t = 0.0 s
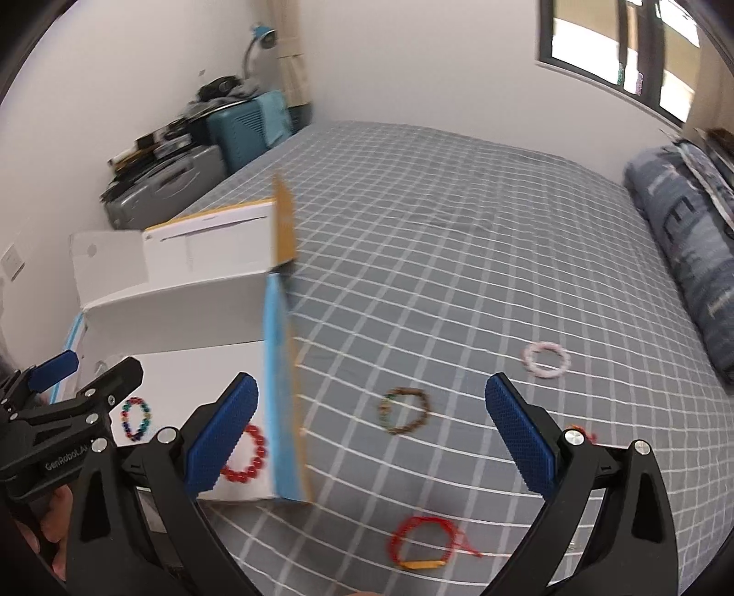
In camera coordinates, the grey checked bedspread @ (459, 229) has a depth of 59.0 centimeters.
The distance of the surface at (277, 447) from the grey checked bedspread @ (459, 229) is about 55.2 centimeters.
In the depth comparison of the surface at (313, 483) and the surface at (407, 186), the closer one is the surface at (313, 483).
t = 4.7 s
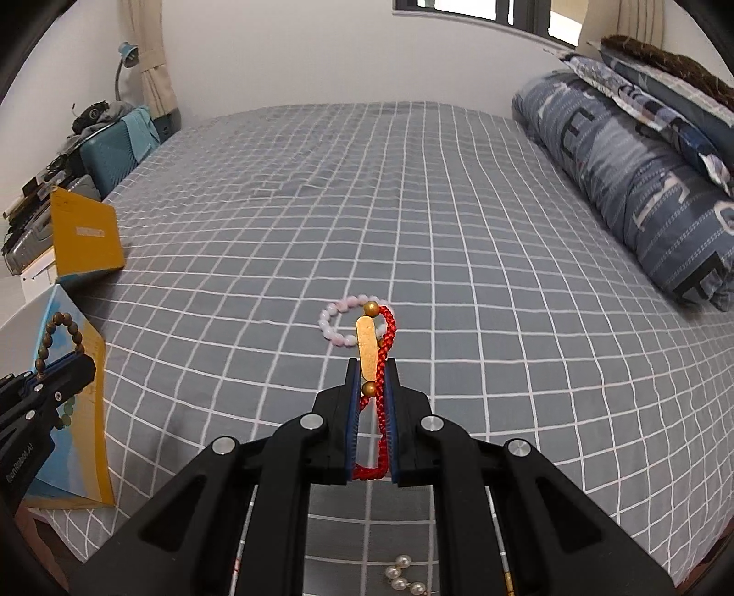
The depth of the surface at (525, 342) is 27.3 centimeters.
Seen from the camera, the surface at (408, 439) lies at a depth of 7.1 centimeters.
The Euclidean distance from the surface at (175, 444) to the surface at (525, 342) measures 36.9 centimeters.
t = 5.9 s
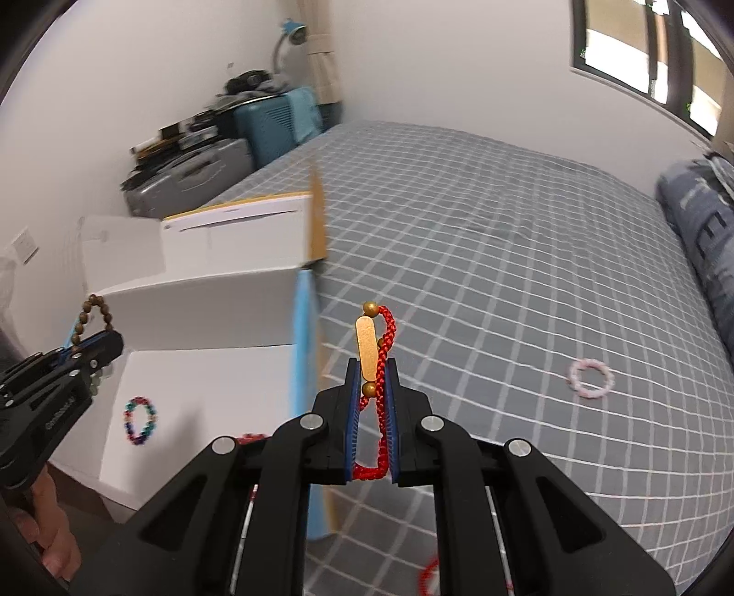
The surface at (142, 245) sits 38.1 centimeters from the camera.
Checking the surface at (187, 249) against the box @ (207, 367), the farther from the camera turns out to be the surface at (187, 249).
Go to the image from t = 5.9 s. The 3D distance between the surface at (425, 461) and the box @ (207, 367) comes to 34.5 centimeters.
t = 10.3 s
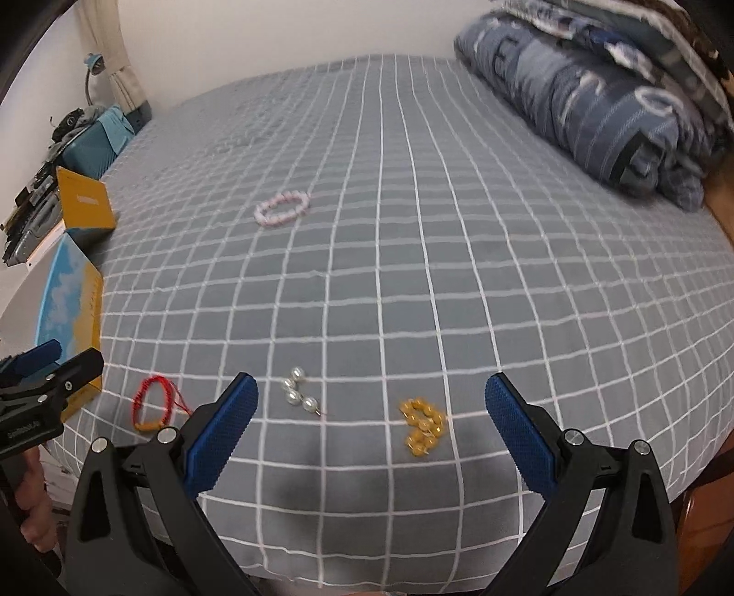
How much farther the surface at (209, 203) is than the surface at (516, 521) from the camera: 25.6 centimeters.
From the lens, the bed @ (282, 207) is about 35.9 centimeters away.
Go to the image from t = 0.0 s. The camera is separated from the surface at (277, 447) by 17.6 centimeters.
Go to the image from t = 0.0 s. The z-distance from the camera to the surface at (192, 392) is 31.0 centimeters.
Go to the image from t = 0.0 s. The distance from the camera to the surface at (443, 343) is 37.6 centimeters.
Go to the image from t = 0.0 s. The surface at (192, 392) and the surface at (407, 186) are 70.2 centimeters apart.
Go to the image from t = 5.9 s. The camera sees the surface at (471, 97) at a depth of 83.5 centimeters.
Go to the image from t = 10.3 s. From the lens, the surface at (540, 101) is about 42.3 centimeters away.
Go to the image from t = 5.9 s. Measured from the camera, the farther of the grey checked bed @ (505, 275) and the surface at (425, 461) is the grey checked bed @ (505, 275).
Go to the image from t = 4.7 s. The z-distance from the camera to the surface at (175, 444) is 18.8 centimeters.
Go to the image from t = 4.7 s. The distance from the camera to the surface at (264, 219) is 44.4 centimeters.
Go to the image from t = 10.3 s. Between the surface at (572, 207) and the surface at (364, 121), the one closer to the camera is the surface at (572, 207).
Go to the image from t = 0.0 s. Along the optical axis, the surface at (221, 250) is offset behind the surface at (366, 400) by 17.3 centimeters.
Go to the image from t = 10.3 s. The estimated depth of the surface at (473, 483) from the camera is 16.3 centimeters.
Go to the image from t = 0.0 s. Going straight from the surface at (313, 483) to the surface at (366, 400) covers 11.7 centimeters.
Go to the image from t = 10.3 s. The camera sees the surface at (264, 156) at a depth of 48.3 centimeters.
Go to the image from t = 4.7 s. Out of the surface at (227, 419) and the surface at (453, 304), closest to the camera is the surface at (227, 419).
